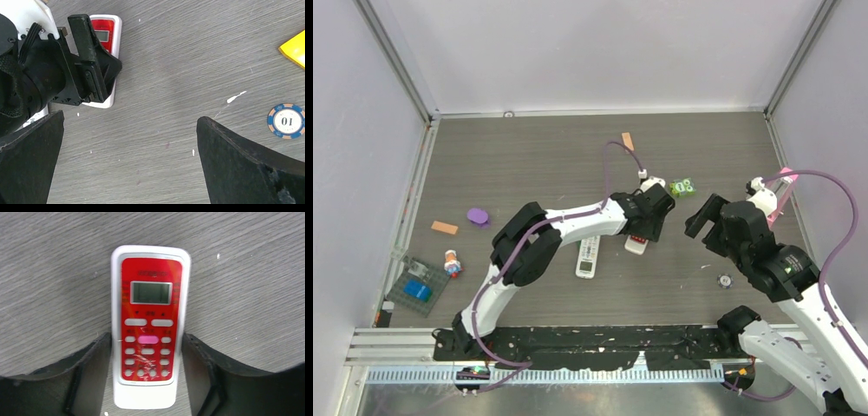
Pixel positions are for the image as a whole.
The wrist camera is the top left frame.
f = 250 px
What lateral correction lines the TCP up with the chip at column 288, row 121? Answer in a sentence. Taken left-right from the claw, the chip at column 288, row 121 is located 7.0in to the right.
For this image, determine the depth of the chip at column 288, row 121. Answer in a sentence. In this image, the depth of the chip at column 288, row 121 is roughly 11.1in.
